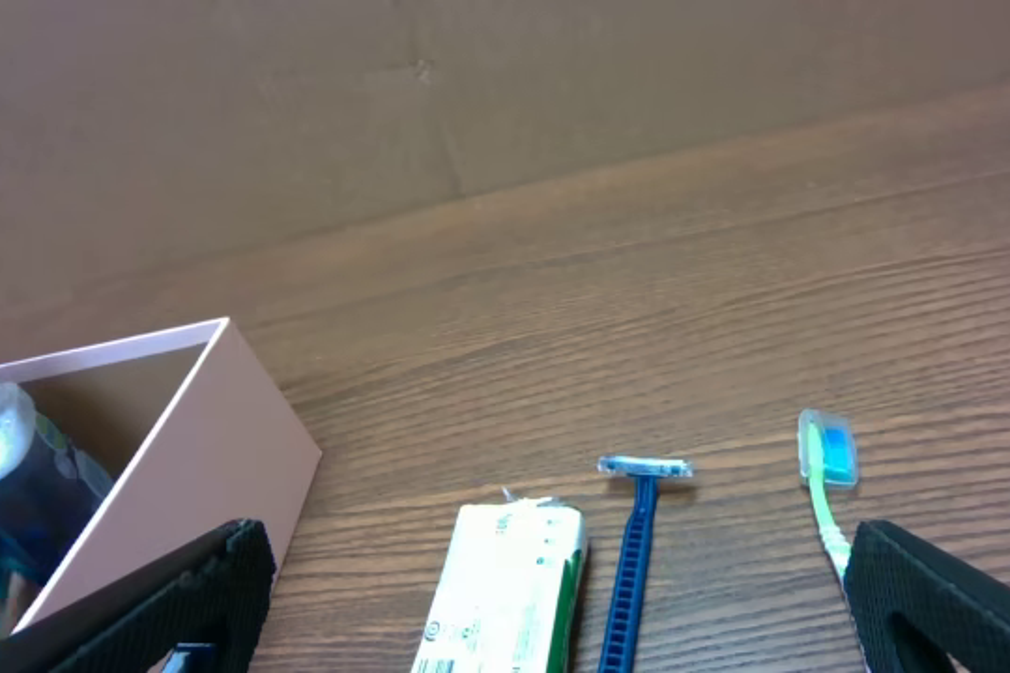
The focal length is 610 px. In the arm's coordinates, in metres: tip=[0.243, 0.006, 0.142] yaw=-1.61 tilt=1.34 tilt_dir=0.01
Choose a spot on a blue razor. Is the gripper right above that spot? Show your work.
Blue razor: at (644, 470)
Spot straight below the gripper: below the picture
Offset right in the picture ~ 0.013 m
Offset up in the picture ~ 0.132 m
Picture right, in the arm's axes = (cos(yaw), sin(yaw)) = (cos(-1.61), sin(-1.61)) = (-0.039, -0.999)
Picture up, in the arm's axes = (-sin(yaw), cos(yaw)) = (0.999, -0.039)
Move = offset right * picture right + offset up * picture up = 0.013 * (-0.039, -0.999) + 0.132 * (0.999, -0.039) = (0.131, -0.018) m
Goal = tip + move = (0.243, 0.006) + (0.131, -0.018) = (0.374, -0.012) m
Length of the move = sqrt(0.131**2 + (-0.018)**2) = 0.132 m
Lined up (within 0.02 m)? 0.132 >= 0.02, so no
